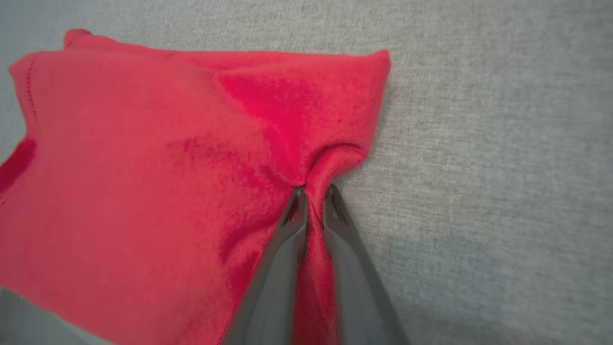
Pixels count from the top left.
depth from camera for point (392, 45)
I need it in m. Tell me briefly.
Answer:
Relative to the camera, point (392, 45) sits at a depth of 0.102 metres.
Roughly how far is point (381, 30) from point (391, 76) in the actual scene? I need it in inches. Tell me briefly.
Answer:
Going straight from point (381, 30) to point (391, 76) covers 0.9 inches.
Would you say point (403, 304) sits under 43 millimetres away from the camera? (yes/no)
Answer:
no
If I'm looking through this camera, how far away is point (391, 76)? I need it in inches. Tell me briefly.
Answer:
Point (391, 76) appears at a camera distance of 3.9 inches.
